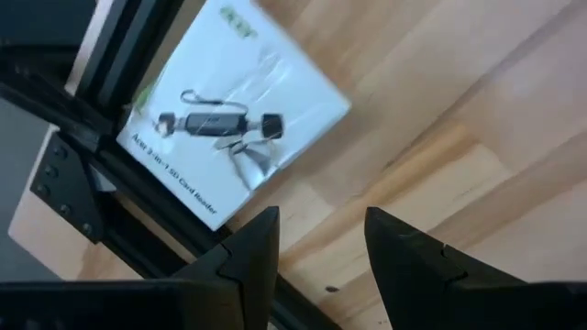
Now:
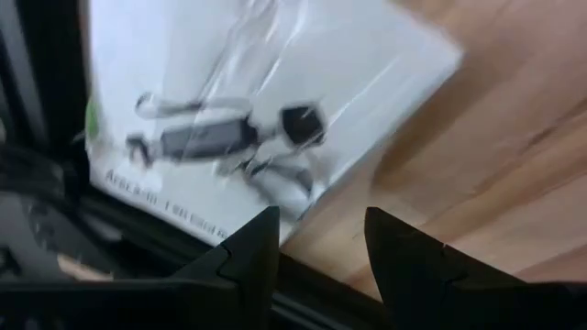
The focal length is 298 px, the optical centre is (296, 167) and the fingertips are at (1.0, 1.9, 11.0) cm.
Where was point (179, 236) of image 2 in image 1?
[163, 193]
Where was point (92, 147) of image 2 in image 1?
[132, 115]
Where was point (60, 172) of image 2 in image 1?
[103, 128]
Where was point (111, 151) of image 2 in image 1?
[144, 121]
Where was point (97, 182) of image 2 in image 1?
[123, 140]
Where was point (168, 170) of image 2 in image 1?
[180, 140]
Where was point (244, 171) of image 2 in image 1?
[230, 149]
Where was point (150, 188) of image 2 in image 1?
[161, 151]
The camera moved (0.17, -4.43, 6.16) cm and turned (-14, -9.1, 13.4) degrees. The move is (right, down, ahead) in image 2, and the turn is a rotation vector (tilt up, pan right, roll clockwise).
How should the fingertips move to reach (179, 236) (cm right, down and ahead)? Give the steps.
Match in image 1: (163, 193)
Lens distortion: small
With the camera's turn undone = (163, 193) rotated by (14, 9.1, -13.4) degrees = (217, 144)
Disparity in y = 144 - 236 = -92 px
Pixels from centre = 144 - 167 = -23 px
Depth = (focal length * move down - pixels from centre * move ahead) / disparity = (298 * (-4.43) - (-23) * 6.16) / (-92) = (-1320.14 - (-141.68)) / (-92) = -1178.46 / (-92) = 12.8 cm
Right of the camera = (x - centre x) * depth / focal length = (179 - 296) * 12.8 / 298 = -5.0 cm
Down from the camera = (y - centre y) * depth / focal length = (236 - 167) * 12.8 / 298 = 3.0 cm
From the fingertips = (right, down, depth) - fingertips = (-5.0, 3.0, 12.8) - (1.0, 1.9, 11.0) = (-6.0, 1.1, 1.8) cm
Between the fingers? no
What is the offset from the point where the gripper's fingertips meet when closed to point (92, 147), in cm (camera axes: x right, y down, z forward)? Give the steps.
Match in image 1: (132, 115)
Lens distortion: small
With the camera's turn undone = (132, 115) rotated by (14, 9.1, -13.4) degrees = (166, 77)
Disparity in x = 166 - 92 = 74 px
Pixels from centre = 166 - 296 = -130 px
Depth = (focal length * move right - pixels from centre * move ahead) / disparity = (298 * 0.17 - (-130) * 6.16) / 74 = (50.66 - (-800.8)) / 74 = 851.46 / 74 = 11.5 cm
Right of the camera = (x - centre x) * depth / focal length = (92 - 296) * 11.5 / 298 = -7.9 cm
Down from the camera = (y - centre y) * depth / focal length = (147 - 167) * 11.5 / 298 = -0.8 cm
From the fingertips = (right, down, depth) - fingertips = (-7.9, -0.8, 11.5) - (1.0, 1.9, 11.0) = (-8.9, -2.7, 0.5) cm
Between the fingers? no
